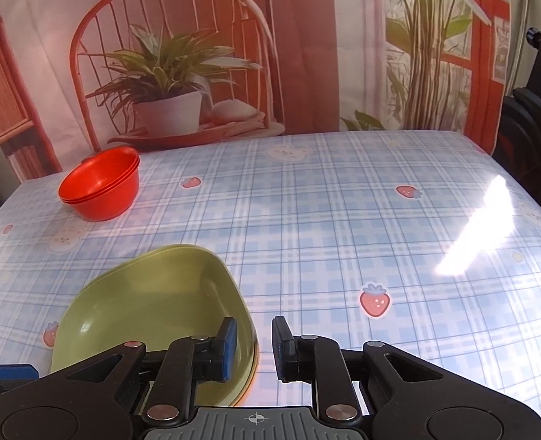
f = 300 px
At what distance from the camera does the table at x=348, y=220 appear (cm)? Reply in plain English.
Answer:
From the lens, the table at x=348, y=220 is about 30.9 cm away.
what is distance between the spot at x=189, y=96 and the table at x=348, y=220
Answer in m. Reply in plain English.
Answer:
From the spot at x=189, y=96 to the table at x=348, y=220 it is 0.417 m.
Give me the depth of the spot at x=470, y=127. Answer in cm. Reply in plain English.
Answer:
Looking through the camera, the spot at x=470, y=127 is about 54.9 cm away.
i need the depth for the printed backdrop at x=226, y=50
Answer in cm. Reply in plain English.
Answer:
Measured from the camera, the printed backdrop at x=226, y=50 is 49.4 cm away.
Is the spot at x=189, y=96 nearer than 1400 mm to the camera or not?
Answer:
Yes.
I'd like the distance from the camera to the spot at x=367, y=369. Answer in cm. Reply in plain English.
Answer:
The range from the camera to the spot at x=367, y=369 is 7.7 cm.
